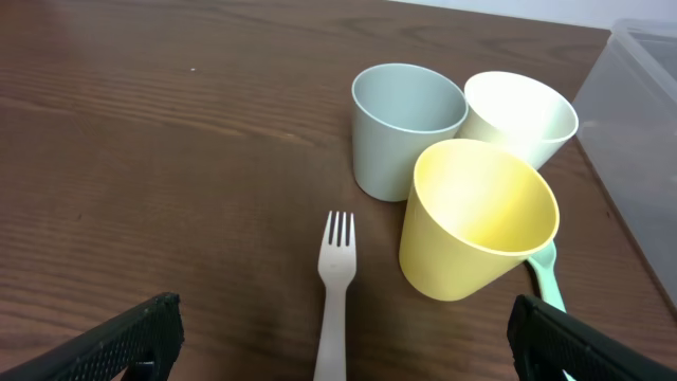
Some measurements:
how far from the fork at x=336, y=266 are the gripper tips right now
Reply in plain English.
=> The separation between the fingertips and the fork at x=336, y=266 measures 13.7 centimeters.
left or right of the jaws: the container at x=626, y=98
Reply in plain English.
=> From the hand's current position, the container at x=626, y=98 is to the right.
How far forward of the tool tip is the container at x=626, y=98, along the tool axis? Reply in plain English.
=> The forward distance from the fingertips along the gripper's pointing direction to the container at x=626, y=98 is 21.0 centimeters.
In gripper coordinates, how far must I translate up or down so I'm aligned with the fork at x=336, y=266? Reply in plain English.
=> The gripper's vertical error to the fork at x=336, y=266, expressed in its own frame, is 7.5 centimeters down.
